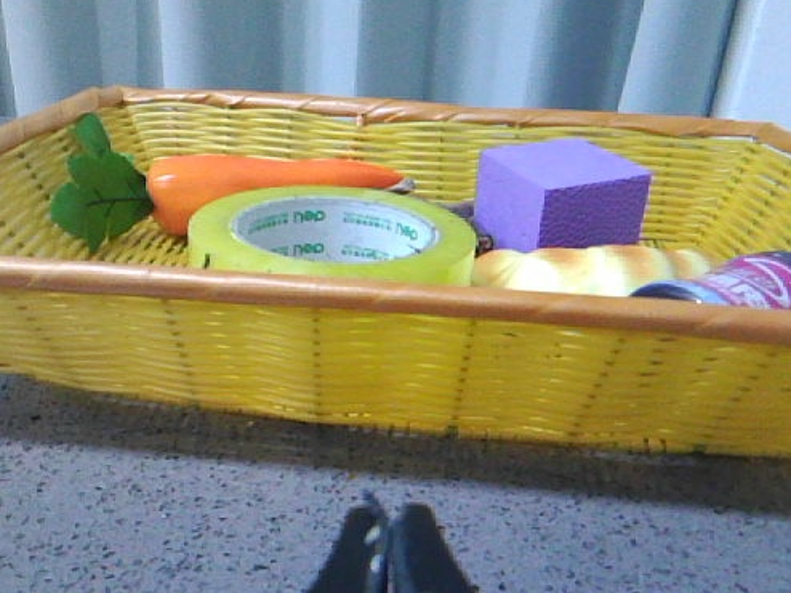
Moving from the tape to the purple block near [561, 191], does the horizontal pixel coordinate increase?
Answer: yes
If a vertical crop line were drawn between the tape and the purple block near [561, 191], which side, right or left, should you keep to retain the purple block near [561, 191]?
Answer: right
